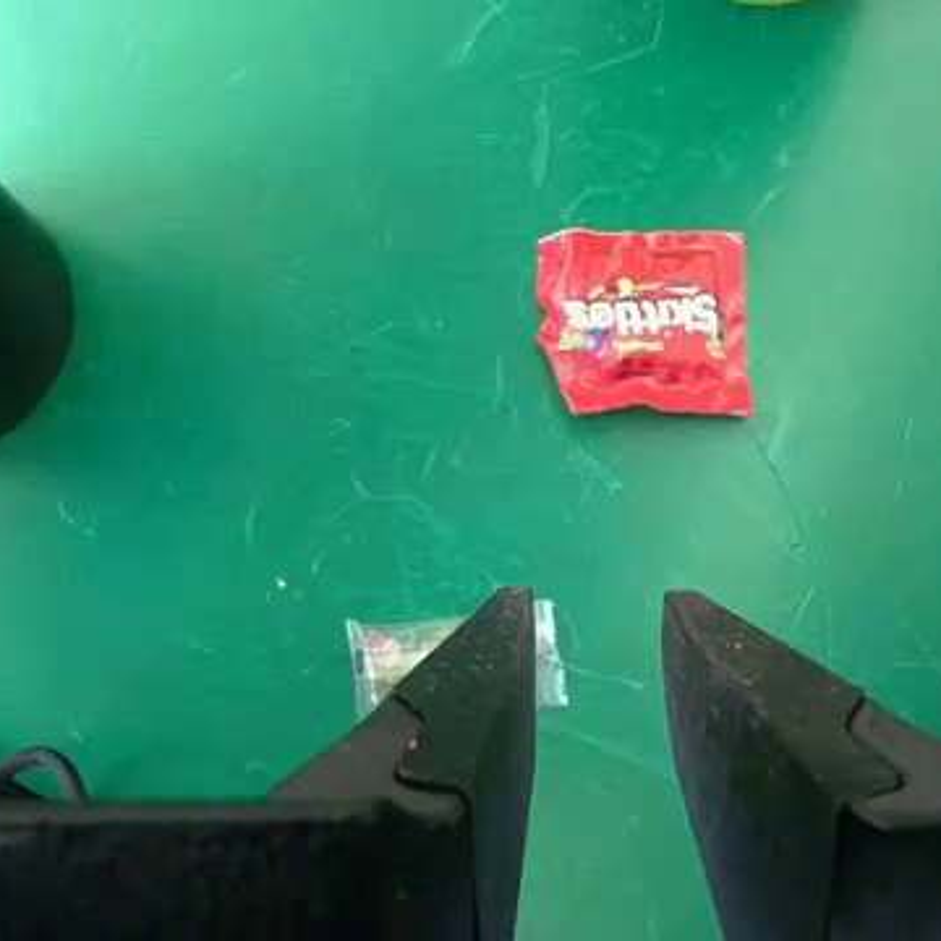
### What's the left-right and up-down distance between where the gripper is pointing and the red packet near (641, 288)?
Shift it 3.3 cm to the right and 1.4 cm up.

### The red packet near (641, 288) is how far from the camera?
Roughly 31.7 cm.

